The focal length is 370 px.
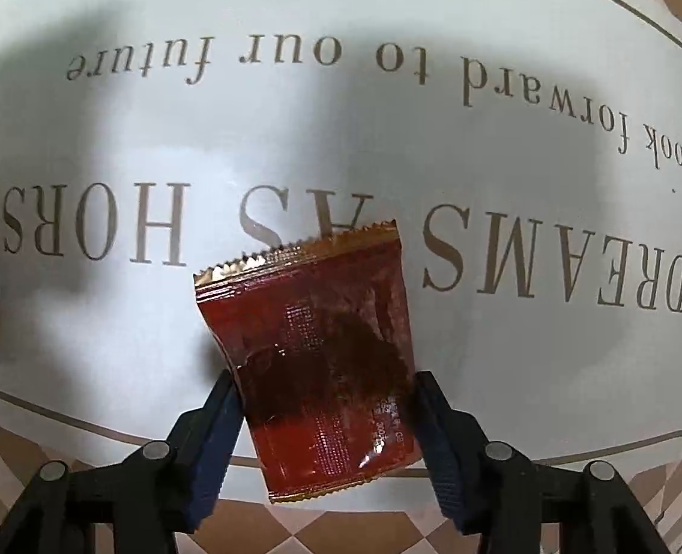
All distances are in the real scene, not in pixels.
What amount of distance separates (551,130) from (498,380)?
0.374 feet

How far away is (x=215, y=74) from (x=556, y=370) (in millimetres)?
199

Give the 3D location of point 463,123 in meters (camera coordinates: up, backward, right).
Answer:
(0.062, -0.135, 0.050)

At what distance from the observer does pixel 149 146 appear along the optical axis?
0.423 feet

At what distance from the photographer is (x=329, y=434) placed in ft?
0.40

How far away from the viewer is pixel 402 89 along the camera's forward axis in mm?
133

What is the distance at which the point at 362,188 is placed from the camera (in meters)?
0.14

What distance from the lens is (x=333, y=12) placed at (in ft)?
0.41

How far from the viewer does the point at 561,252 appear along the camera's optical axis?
14.4 centimetres

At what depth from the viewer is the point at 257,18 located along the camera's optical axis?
125mm

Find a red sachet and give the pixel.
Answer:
(321, 362)

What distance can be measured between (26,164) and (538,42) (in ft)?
0.83

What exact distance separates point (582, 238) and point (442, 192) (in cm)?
7.3

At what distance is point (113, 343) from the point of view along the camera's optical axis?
13.9cm

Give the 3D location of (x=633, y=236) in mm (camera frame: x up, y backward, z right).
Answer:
(21, -145, 150)
